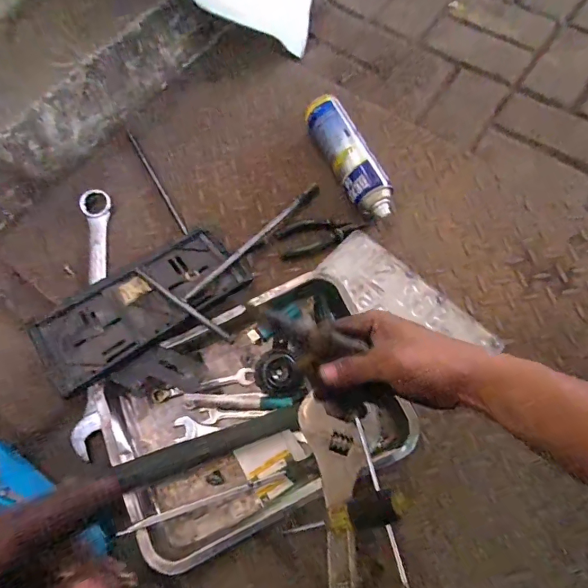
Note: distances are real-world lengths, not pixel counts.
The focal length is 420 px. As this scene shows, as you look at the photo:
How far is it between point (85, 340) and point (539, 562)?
627 mm

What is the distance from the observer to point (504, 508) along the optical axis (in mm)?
517

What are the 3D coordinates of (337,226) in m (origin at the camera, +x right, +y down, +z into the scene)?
(0.067, -0.104, 0.650)

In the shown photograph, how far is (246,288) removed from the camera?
60.6 cm

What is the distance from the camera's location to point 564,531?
0.499m

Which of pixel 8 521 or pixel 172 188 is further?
pixel 172 188

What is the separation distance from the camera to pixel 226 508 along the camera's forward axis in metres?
0.529

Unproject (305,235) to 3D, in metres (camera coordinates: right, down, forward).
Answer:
(0.019, -0.090, 0.654)

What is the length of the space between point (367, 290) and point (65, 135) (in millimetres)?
541

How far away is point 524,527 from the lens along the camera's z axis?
0.510m

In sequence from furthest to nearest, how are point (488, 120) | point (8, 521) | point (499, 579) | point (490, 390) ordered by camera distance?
1. point (488, 120)
2. point (499, 579)
3. point (490, 390)
4. point (8, 521)

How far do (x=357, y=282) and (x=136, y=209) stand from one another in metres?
0.372

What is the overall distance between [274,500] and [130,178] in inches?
21.25

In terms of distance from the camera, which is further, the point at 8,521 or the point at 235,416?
the point at 235,416

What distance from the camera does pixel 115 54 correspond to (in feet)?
2.189

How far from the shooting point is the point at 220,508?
529 mm

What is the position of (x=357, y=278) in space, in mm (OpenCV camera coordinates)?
(96, -23, 634)

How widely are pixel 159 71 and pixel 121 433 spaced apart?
2.037ft

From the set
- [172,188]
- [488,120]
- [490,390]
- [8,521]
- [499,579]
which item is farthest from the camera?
[488,120]

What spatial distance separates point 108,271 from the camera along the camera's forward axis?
64.0cm

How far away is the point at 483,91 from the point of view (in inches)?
31.23

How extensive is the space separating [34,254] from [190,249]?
0.264 metres

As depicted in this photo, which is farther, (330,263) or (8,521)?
(330,263)
